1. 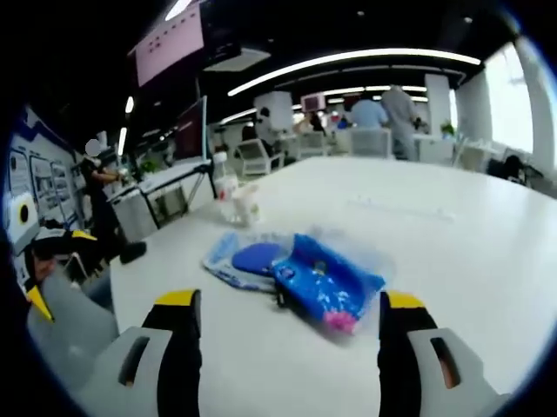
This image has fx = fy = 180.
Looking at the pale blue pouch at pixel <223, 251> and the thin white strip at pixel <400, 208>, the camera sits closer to the pale blue pouch.
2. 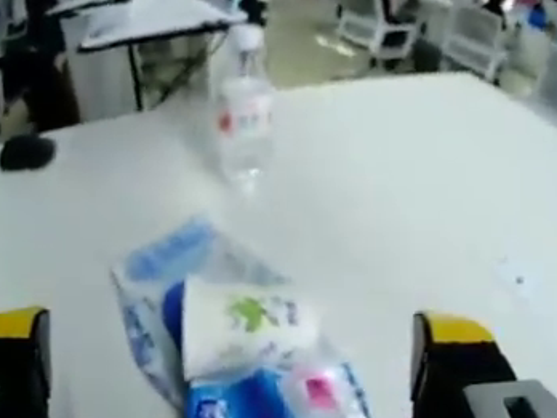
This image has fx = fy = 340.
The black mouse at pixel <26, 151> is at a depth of 38.1cm.
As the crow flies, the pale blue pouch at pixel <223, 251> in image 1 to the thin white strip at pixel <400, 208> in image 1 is 41.3cm.
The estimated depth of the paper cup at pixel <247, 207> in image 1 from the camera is 39.9cm.
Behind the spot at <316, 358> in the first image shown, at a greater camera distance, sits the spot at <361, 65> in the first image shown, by 334.0cm.
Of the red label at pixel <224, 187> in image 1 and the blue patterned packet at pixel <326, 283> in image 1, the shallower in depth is the blue patterned packet.
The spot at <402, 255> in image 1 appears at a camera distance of 26.1cm.
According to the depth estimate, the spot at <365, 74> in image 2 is 270.7cm from the camera.
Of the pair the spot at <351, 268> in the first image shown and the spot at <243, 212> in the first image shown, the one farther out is the spot at <243, 212> in the first image shown.
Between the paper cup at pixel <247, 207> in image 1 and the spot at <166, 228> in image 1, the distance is 32.2cm.
